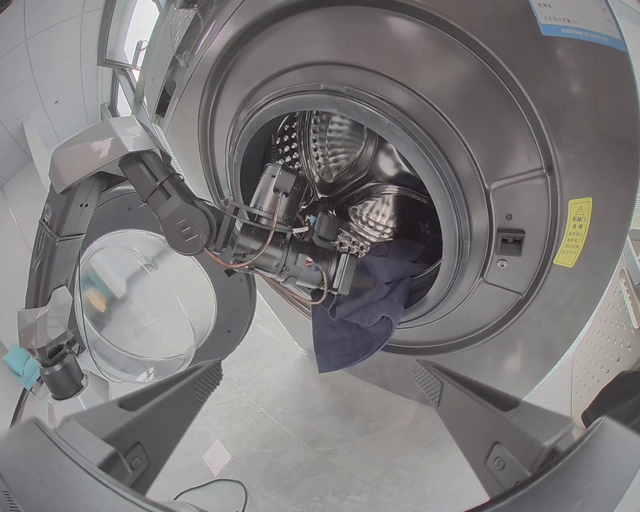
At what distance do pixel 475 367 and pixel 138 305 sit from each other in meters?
0.579

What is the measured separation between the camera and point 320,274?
0.239 meters

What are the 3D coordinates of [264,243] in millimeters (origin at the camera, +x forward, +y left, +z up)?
(214, 58, 13)

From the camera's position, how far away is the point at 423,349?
272mm

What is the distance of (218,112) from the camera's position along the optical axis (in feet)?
0.685

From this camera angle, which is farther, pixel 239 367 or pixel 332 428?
pixel 239 367

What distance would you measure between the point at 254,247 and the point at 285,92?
0.503 ft

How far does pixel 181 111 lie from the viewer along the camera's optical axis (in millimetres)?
234

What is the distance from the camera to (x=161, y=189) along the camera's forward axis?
17.7 cm

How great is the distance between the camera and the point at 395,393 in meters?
0.447

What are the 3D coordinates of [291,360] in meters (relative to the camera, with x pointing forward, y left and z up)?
(0.653, 0.094, -0.356)

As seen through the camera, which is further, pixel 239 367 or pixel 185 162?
pixel 239 367

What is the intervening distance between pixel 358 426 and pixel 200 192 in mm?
645

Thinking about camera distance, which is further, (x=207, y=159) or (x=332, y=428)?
(x=332, y=428)

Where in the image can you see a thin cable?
[246, 495]

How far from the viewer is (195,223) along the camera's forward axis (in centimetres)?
19.0

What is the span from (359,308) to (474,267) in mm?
146

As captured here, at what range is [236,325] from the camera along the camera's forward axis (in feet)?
1.355
